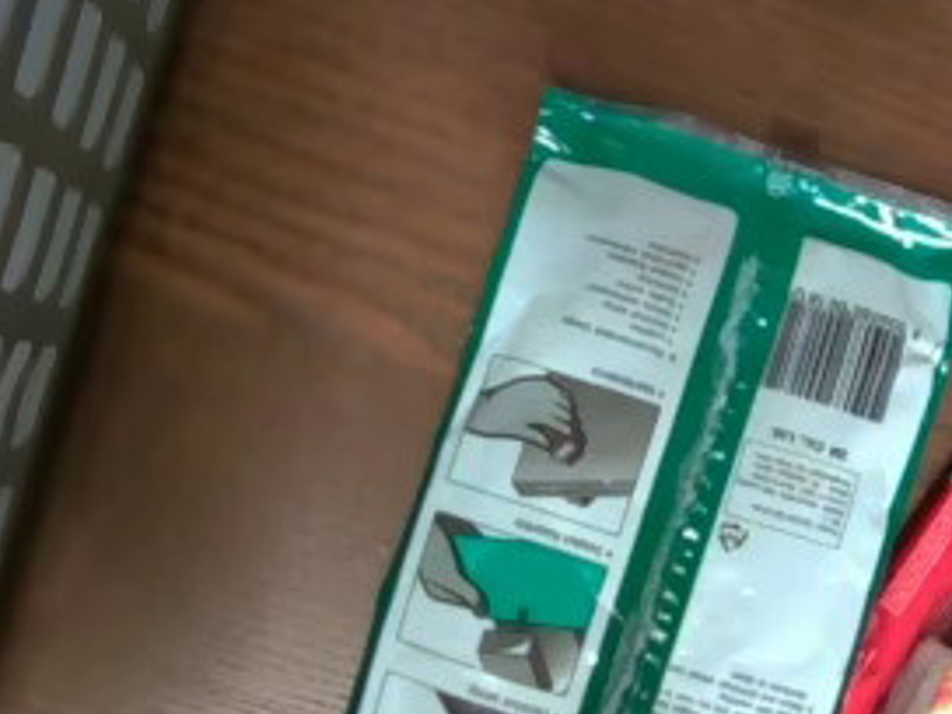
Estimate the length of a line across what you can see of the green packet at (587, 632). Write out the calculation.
Physical size ≈ 13.2 cm
Edges: (392, 568), (834, 713)
Apparent size = √((834 − 392)² + (713 − 568)²) = 465 px
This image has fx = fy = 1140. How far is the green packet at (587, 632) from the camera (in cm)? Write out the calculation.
Distance = focal length × physical size / apparent size = 1140 × 13.2 / 465 = 32.4 cm
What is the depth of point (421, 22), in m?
0.338
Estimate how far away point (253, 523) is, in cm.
33.3
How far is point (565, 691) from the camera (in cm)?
31.9
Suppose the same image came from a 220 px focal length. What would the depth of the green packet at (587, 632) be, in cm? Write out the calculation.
Distance = focal length × physical size / apparent size = 220 × 13.2 / 465 = 6.2 cm
